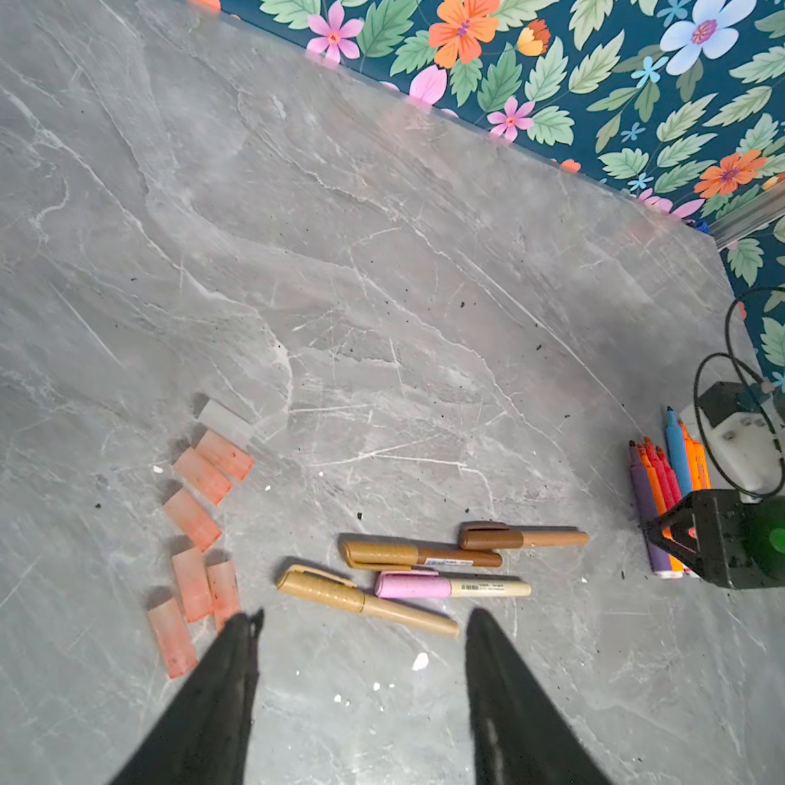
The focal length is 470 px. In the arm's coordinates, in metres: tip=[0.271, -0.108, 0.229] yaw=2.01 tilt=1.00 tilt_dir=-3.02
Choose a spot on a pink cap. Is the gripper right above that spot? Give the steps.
Pink cap: pixel (398, 585)
Going straight down, the gripper lands at: (192, 631)
Offset right in the image ≈ 0.130 m
Offset up in the image ≈ 0.025 m
Image right, in the arm's axes = (cos(yaw), sin(yaw)) = (cos(2.01), sin(2.01)) = (-0.425, 0.905)
Image up, in the arm's axes = (-sin(yaw), cos(yaw)) = (-0.905, -0.425)
Move = offset right * image right + offset up * image up = 0.130 * (-0.425, 0.905) + 0.025 * (-0.905, -0.425) = (-0.078, 0.107) m
Target = tip + move = (0.271, -0.108) + (-0.078, 0.107) = (0.193, -0.001) m
Distance to move = sqrt((-0.078)^2 + 0.107^2) = 0.132 m
Lined up (within 0.02 m)? 0.132 >= 0.02, so no
